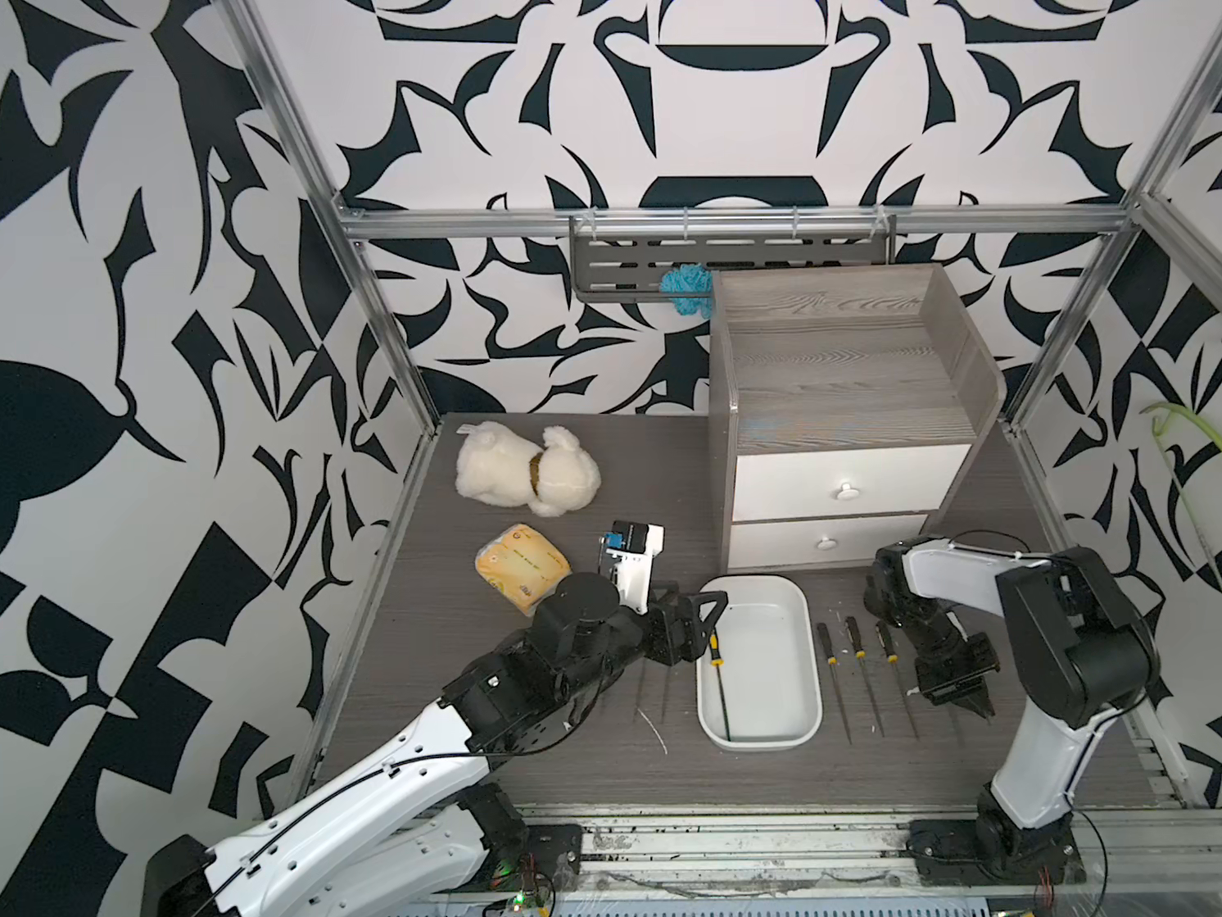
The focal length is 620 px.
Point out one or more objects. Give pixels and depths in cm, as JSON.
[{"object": "white plush dog toy", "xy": [496, 466], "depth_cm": 99.9}, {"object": "teal cloth ball", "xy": [690, 288], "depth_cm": 92.1}, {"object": "green hoop hanger", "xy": [1165, 410], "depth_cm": 85.5}]
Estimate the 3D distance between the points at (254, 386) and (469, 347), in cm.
39.6
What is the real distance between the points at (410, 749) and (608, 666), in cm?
17.8
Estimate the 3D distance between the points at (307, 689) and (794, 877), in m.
0.72
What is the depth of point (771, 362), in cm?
85.2
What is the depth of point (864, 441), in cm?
76.1
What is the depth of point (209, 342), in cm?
71.6
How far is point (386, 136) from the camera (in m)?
0.86
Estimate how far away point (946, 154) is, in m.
0.89
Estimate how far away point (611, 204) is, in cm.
93.7
